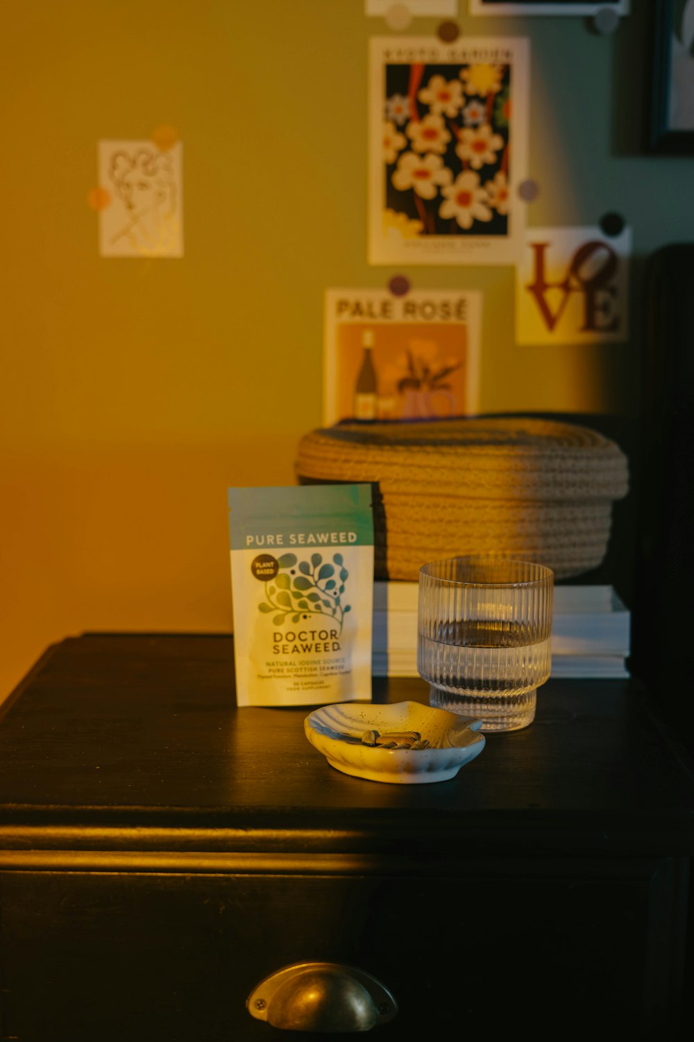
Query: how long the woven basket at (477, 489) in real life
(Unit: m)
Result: 0.219 meters
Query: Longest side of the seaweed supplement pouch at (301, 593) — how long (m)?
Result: 0.139 meters
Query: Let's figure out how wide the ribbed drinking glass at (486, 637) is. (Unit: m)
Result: 0.083 meters
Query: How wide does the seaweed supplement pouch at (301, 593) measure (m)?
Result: 0.089 meters
